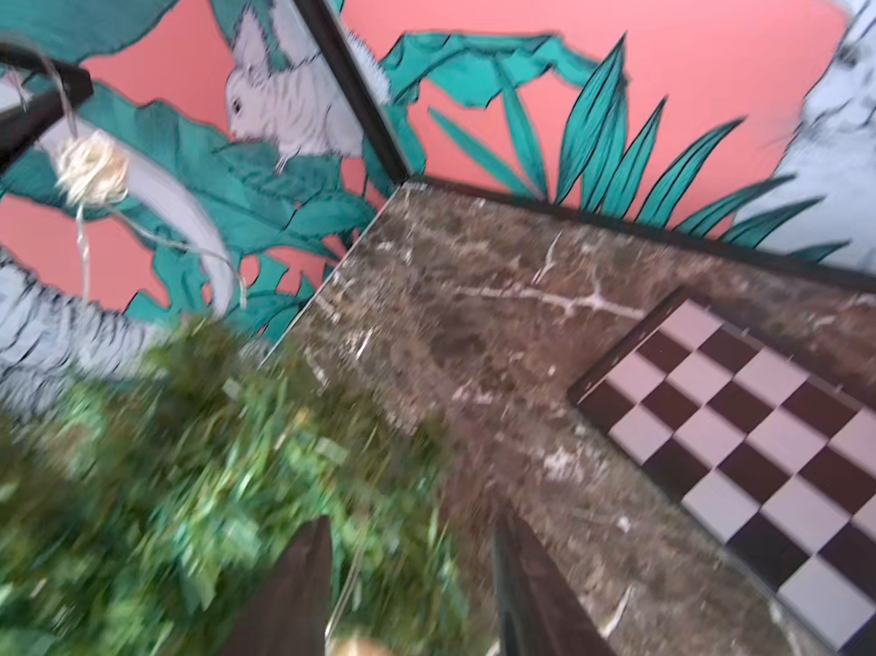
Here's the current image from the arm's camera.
Find the left/right offset of the checkerboard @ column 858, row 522 relative to the tips of the gripper. right 0.28 metres
how far ahead of the gripper tips is the checkerboard along its axis around 0.12 metres
